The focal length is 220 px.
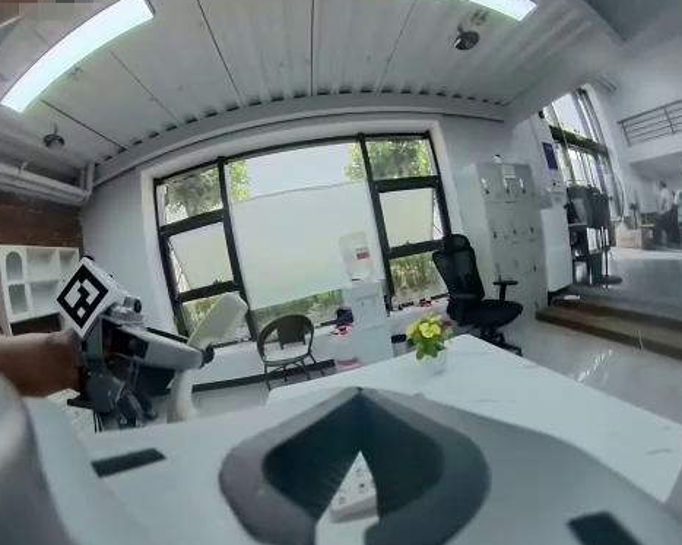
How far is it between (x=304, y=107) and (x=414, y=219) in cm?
181.8

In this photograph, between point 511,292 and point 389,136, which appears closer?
point 511,292

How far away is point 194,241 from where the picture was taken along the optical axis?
8.015 ft

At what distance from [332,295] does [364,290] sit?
0.715m

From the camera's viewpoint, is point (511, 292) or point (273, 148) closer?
point (511, 292)

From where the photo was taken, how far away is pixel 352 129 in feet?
7.805

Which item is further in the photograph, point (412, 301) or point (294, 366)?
point (412, 301)

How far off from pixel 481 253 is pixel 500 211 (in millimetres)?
501

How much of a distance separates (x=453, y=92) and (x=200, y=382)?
4628 mm

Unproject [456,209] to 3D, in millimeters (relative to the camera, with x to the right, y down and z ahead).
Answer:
(1374, -775, 2399)

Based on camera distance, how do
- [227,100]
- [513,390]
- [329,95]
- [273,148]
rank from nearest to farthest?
[513,390]
[227,100]
[329,95]
[273,148]

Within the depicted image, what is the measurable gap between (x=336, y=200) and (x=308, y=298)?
1.192 meters

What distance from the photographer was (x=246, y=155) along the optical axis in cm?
241.5

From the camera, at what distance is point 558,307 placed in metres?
1.858

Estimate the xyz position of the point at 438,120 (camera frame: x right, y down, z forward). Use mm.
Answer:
(1177, -1932, 2311)

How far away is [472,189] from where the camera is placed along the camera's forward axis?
2044mm

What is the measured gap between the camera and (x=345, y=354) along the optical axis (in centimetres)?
189.8

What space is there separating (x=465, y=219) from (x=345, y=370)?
6.865 feet

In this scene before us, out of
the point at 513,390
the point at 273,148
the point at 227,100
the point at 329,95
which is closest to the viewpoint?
the point at 513,390

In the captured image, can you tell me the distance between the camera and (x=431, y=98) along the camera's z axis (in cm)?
219.2

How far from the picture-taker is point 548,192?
96.10 inches

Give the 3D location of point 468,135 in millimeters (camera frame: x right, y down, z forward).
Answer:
(1611, -1830, 2356)

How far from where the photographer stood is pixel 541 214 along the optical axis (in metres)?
1.994
